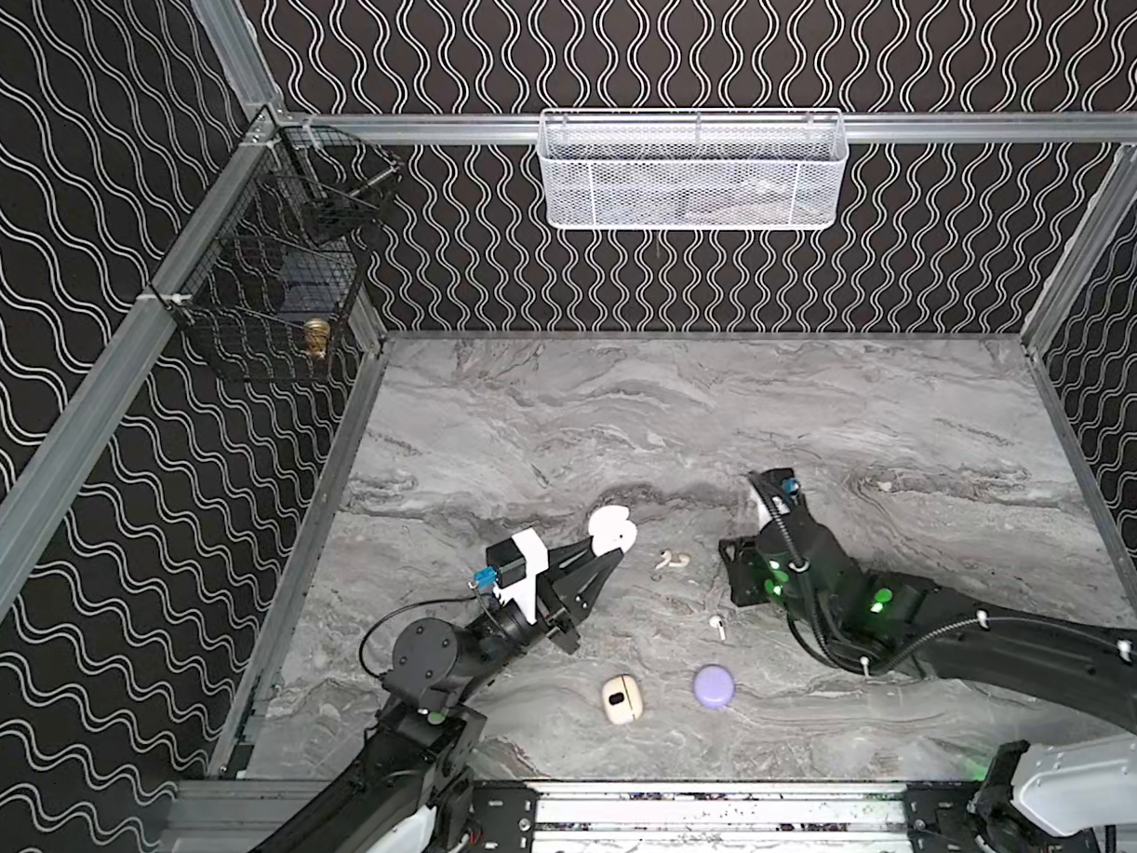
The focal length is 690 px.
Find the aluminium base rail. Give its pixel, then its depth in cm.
(644, 829), 77.1 cm
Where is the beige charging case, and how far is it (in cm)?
(624, 688), 83.1 cm
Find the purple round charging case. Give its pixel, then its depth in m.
(714, 685), 0.840 m
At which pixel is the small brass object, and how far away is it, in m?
(316, 329), 0.831 m
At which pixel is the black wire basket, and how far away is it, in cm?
(274, 264), 95.6 cm
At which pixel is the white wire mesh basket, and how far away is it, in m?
(671, 169), 1.039 m
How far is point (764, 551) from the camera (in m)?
0.63
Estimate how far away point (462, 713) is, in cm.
63.7
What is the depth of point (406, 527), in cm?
99.4
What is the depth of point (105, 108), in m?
0.67
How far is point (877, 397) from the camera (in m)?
1.15
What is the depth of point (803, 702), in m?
0.84
